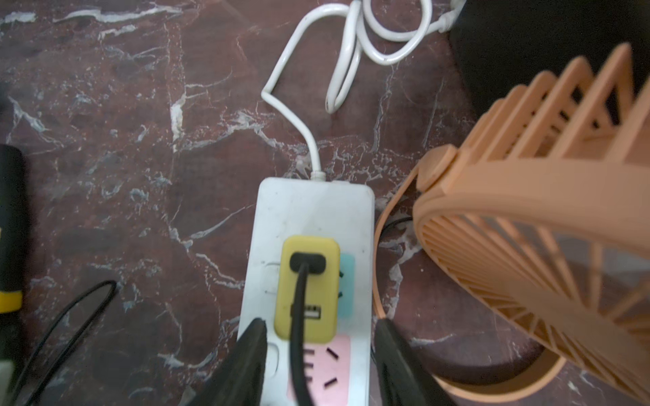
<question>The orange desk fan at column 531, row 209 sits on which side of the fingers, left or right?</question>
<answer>Right!</answer>
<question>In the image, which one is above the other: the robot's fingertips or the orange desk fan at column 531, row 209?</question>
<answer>The orange desk fan at column 531, row 209 appears above the robot's fingertips in the image.</answer>
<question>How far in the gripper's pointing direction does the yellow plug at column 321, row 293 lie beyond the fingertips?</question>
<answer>That'd be 6 millimetres.</answer>
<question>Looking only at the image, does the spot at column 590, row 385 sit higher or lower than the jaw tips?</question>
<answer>In the image, the spot at column 590, row 385 appears lower than the jaw tips.</answer>
